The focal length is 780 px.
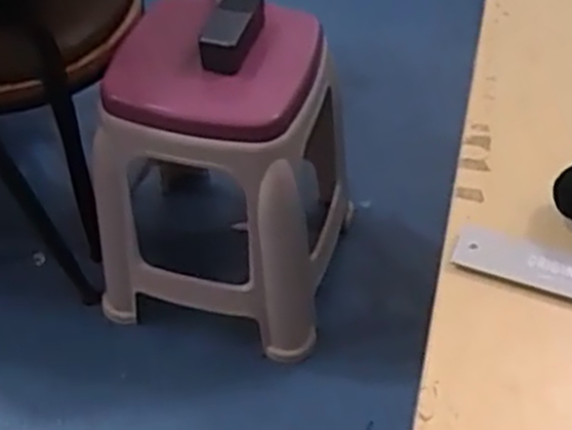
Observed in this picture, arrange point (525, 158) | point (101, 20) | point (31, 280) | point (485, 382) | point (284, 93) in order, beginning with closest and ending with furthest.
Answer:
1. point (485, 382)
2. point (525, 158)
3. point (284, 93)
4. point (101, 20)
5. point (31, 280)

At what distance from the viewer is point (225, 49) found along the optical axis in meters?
1.09

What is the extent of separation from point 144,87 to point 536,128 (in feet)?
2.27

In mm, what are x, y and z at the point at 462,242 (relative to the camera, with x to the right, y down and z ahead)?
(111, 18, 489)

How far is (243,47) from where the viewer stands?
1096 mm

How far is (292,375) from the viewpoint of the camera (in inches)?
51.29

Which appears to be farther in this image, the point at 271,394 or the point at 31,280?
the point at 31,280

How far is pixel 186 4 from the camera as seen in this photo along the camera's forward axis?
49.62 inches

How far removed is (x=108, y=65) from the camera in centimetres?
123.1

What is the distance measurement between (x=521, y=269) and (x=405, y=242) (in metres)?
1.02

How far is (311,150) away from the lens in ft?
4.90

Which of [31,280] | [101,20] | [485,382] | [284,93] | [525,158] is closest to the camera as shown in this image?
[485,382]

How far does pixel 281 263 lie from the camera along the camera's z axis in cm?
120.8

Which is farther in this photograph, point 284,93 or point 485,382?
point 284,93

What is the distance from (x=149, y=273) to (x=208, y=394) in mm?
227

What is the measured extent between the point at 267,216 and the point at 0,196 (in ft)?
2.64

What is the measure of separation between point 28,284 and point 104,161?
429 mm

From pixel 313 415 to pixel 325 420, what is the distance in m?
0.02

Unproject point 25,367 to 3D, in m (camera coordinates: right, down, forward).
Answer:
(-0.459, 0.268, 1.350)

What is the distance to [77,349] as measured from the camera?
53.82 inches

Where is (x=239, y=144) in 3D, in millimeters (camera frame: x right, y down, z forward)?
(-63, -95, 1060)

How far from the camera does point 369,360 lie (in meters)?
1.31
